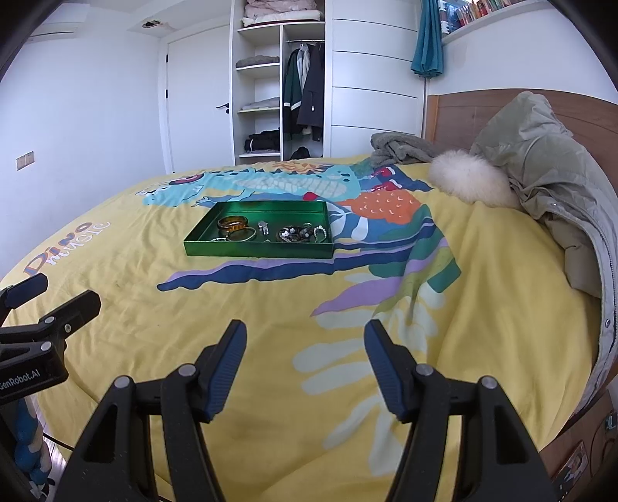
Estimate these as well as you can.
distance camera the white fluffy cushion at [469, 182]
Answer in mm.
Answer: 423 mm.
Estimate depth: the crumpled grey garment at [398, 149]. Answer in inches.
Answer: 32.6 in.
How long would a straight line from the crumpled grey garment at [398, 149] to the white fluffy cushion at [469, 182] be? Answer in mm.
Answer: 486 mm.
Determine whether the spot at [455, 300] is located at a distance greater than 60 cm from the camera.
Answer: No.
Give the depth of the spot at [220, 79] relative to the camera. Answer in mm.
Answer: 1755 mm.
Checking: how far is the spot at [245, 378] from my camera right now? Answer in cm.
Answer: 24.1 cm.
